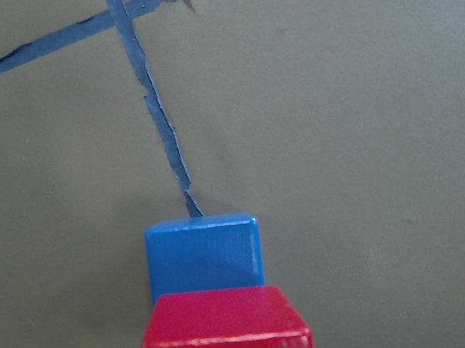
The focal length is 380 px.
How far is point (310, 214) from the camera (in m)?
0.214
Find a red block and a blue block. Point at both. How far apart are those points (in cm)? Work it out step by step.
Red block: at (232, 341), depth ≈ 11.7 cm
Blue block: at (209, 251), depth ≈ 16.8 cm
Offset in the image plane ≈ 2.1 cm
Depth offset = 16.8 - 11.7 = 5.1 cm
Distance = √(offset in the image plane² + depth offset²) = √(2.1² + 5.1²) = 5.5 cm
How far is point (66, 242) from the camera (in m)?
0.217
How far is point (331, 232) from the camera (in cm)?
21.3
